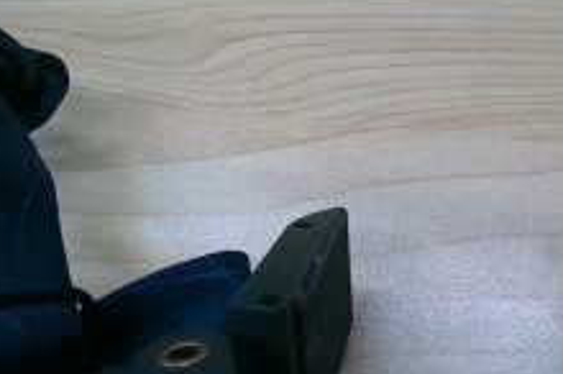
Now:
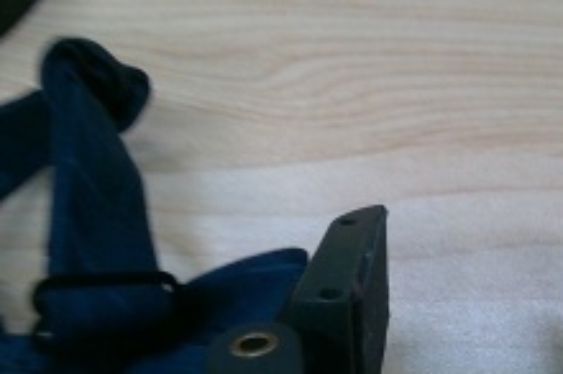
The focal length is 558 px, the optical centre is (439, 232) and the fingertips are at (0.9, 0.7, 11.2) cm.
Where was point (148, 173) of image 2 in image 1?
[67, 171]
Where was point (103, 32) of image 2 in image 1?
[16, 13]
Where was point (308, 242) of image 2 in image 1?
[246, 243]
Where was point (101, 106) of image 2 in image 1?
out of view
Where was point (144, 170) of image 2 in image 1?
[61, 168]
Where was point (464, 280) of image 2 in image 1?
[416, 280]
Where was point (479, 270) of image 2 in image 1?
[434, 268]
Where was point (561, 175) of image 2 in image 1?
[521, 160]
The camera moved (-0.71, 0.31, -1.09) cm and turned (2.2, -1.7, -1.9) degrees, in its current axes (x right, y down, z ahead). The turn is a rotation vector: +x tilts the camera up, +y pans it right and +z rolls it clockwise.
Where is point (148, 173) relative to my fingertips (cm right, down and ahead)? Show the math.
Same point in image 1: (67, 171)
Lens distortion: small
With the camera's turn undone = (67, 171) rotated by (-2.2, 1.7, 1.9) degrees = (94, 182)
Disparity in x = 94 - 148 = -54 px
Pixels from centre = 94 - 439 = -345 px
Depth = (focal length × move right - pixels from centre × move ahead) / disparity = (558 × (-0.71) - (-345) × (-1.09)) / (-54) = (-396.18 - 376.05) / (-54) = -772.23 / (-54) = 14.3 cm
Right of the camera = (x - centre x) × depth / focal length = (148 - 439) × 14.3 / 558 = -7.5 cm
Down from the camera = (y - centre y) × depth / focal length = (173 - 232) × 14.3 / 558 = -1.5 cm
Offset = (right, down, depth) - fingertips = (-7.5, -1.5, 14.3) - (0.9, 0.7, 11.2) = (-8.4, -2.2, 3.1) cm
Would closing now pinch that exact spot? no
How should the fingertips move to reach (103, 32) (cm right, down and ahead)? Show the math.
Same point in image 1: (16, 13)
Lens distortion: small
With the camera's turn undone = (16, 13) rotated by (-2.2, 1.7, 1.9) degrees = (54, 29)
Disparity in x = 54 - 103 = -49 px
Pixels from centre = 54 - 439 = -385 px
Depth = (focal length × move right - pixels from centre × move ahead) / disparity = (558 × (-0.71) - (-385) × (-1.09)) / (-49) = (-396.18 - 419.65) / (-49) = -815.83 / (-49) = 16.6 cm
Right of the camera = (x - centre x) × depth / focal length = (103 - 439) × 16.6 / 558 = -10.0 cm
Down from the camera = (y - centre y) × depth / focal length = (32 - 232) × 16.6 / 558 = -5.9 cm
Offset = (right, down, depth) - fingertips = (-10.0, -5.9, 16.6) - (0.9, 0.7, 11.2) = (-10.9, -6.6, 5.4) cm
Would closing now pinch that exact spot? no
